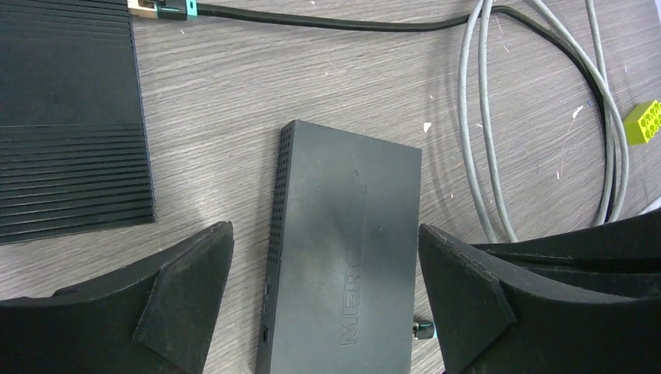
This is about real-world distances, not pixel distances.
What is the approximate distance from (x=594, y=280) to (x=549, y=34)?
1.045 feet

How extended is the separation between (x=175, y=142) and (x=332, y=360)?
0.158 m

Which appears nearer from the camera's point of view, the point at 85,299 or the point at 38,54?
the point at 85,299

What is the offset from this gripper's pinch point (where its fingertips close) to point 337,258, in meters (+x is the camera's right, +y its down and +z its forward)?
(0.007, 0.025, 0.058)

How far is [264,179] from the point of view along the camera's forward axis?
0.711 feet

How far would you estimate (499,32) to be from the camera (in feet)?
1.099

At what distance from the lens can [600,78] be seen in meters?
0.393

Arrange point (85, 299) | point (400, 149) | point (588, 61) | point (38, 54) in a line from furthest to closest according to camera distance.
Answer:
point (588, 61), point (400, 149), point (38, 54), point (85, 299)

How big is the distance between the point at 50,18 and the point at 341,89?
0.166 meters

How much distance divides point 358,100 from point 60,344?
0.229 m

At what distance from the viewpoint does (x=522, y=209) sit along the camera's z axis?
0.328 m

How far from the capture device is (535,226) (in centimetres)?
33.4

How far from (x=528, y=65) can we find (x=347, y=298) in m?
0.315

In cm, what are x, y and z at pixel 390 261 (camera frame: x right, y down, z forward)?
(4.0, 4.8, 22.5)

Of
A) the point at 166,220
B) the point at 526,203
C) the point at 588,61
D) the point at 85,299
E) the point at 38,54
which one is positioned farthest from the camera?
the point at 588,61

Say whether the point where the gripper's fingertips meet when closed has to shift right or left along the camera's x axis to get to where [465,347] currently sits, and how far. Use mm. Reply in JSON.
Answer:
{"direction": "right", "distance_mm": 42}

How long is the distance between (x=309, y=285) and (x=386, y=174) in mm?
89

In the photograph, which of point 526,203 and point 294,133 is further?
point 526,203

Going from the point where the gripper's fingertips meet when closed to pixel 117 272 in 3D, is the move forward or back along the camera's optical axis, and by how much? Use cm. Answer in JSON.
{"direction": "back", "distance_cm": 6.0}

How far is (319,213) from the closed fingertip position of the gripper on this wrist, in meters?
0.055

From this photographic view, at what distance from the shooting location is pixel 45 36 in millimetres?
151

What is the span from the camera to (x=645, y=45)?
478 millimetres

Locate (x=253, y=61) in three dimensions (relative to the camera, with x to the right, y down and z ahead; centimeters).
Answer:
(-5.0, -8.3, 22.0)

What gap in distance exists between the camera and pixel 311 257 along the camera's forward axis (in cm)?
20.0

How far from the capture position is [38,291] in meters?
0.162

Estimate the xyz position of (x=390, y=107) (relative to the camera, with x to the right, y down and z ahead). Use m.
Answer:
(0.048, -0.065, 0.266)

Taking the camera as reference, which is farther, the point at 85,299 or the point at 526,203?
the point at 526,203
